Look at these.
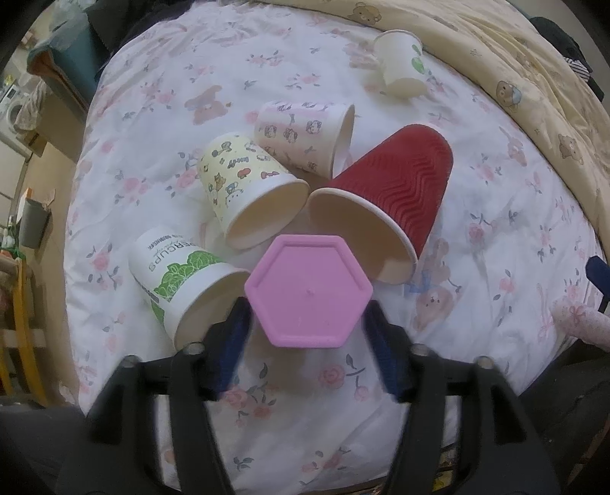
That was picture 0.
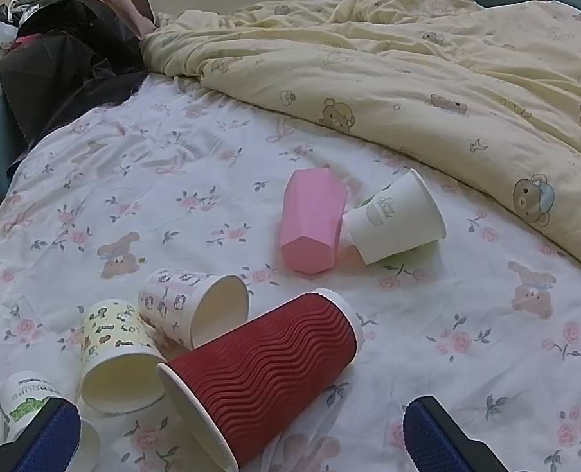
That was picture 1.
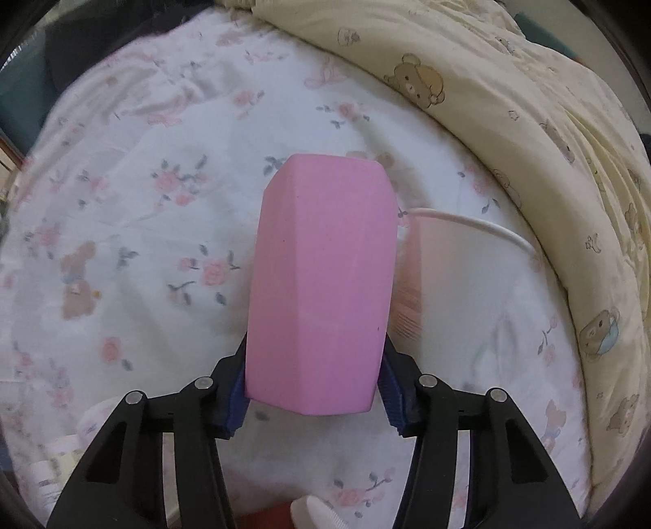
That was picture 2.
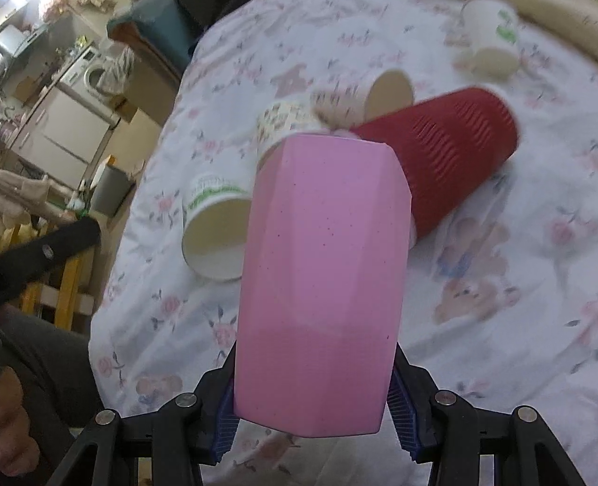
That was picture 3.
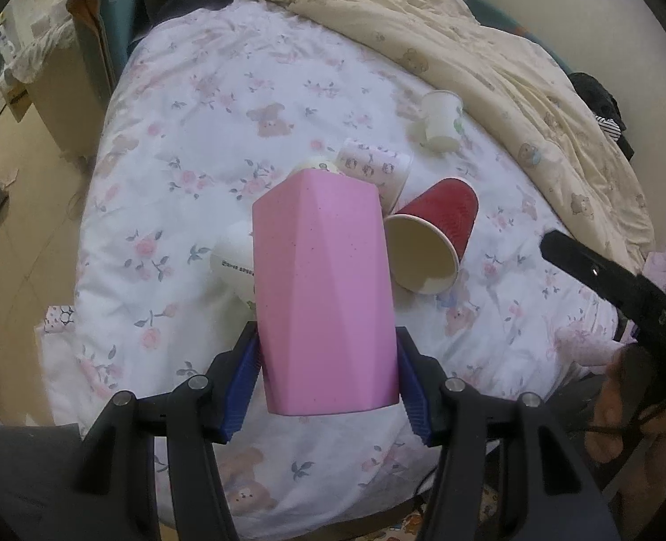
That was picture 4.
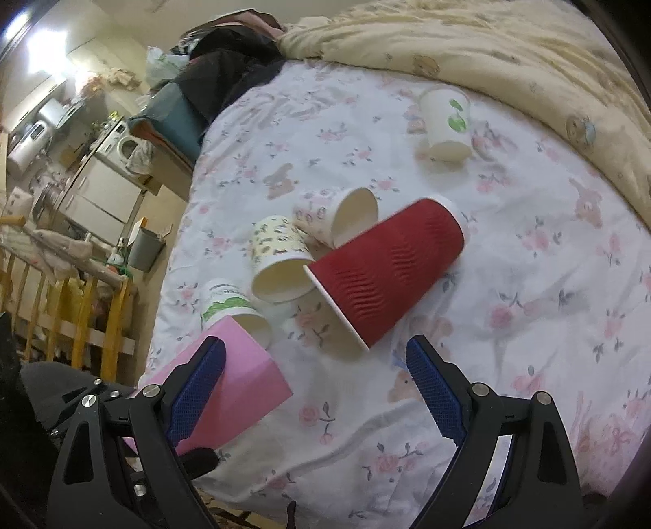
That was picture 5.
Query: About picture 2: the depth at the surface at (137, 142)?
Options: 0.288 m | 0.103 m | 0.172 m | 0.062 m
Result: 0.172 m
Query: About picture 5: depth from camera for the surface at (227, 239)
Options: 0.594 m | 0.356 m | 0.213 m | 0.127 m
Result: 0.356 m
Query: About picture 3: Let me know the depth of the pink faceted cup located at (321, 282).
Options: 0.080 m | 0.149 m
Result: 0.080 m
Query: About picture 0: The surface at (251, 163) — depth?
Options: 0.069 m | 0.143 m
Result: 0.143 m
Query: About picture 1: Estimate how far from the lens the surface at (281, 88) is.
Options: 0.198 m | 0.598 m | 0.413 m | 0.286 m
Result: 0.598 m
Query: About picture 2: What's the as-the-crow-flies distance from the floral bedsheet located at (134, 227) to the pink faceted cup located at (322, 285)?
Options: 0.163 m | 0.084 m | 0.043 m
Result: 0.163 m
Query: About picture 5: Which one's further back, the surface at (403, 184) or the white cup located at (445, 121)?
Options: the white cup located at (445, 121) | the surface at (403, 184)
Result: the surface at (403, 184)
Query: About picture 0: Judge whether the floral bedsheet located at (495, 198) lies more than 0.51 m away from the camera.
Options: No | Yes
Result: No
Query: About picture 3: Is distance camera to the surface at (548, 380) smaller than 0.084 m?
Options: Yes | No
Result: No
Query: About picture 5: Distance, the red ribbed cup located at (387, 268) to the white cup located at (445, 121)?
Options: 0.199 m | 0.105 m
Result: 0.199 m
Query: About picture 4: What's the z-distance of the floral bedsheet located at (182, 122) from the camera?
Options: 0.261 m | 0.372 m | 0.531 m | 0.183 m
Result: 0.261 m
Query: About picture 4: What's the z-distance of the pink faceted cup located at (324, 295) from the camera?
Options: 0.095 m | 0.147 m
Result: 0.095 m
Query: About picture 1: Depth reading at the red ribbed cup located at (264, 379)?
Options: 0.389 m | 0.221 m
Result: 0.221 m
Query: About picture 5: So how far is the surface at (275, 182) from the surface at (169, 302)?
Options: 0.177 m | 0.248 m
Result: 0.248 m
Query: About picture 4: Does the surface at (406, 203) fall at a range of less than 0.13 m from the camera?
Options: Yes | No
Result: No
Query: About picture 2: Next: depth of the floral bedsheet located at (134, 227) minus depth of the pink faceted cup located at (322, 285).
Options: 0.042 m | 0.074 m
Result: 0.074 m
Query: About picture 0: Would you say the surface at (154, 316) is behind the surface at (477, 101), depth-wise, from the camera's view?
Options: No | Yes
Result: No
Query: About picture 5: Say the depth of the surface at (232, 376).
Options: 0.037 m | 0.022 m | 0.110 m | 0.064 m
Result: 0.110 m
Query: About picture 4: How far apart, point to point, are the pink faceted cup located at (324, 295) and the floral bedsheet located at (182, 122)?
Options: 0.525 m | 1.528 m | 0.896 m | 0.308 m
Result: 0.308 m
